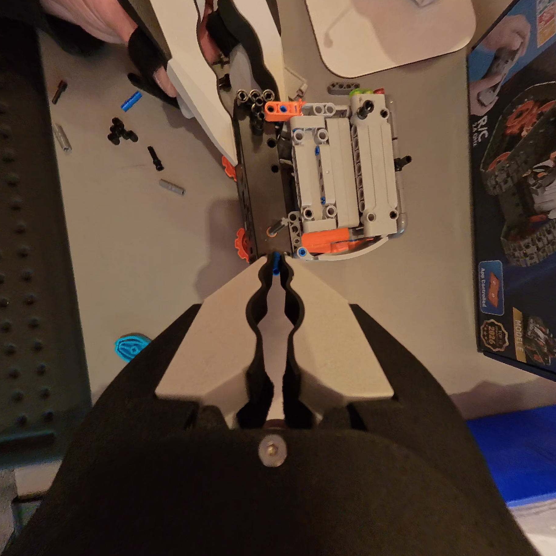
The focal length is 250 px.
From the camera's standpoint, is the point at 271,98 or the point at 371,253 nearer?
the point at 271,98

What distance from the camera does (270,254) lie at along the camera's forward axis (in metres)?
0.133

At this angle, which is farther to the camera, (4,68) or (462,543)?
(4,68)

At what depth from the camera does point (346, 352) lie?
0.248ft

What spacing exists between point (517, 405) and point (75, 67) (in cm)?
57.8

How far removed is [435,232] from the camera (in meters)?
0.266

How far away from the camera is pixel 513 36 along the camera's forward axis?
0.712ft

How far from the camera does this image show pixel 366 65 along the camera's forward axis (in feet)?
0.847

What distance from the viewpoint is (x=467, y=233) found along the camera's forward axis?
10.53 inches

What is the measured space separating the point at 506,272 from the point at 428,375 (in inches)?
9.25

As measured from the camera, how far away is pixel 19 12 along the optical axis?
7.50 inches

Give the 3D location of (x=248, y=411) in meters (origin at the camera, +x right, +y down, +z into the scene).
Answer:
(-0.031, 0.137, 0.250)

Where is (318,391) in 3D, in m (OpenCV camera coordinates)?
(0.011, 0.031, 0.067)

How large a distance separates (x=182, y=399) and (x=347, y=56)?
33.8cm

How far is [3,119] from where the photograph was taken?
220mm

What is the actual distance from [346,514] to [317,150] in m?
0.174

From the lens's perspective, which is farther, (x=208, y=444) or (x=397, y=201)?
(x=397, y=201)

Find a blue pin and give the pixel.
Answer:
[276, 264]
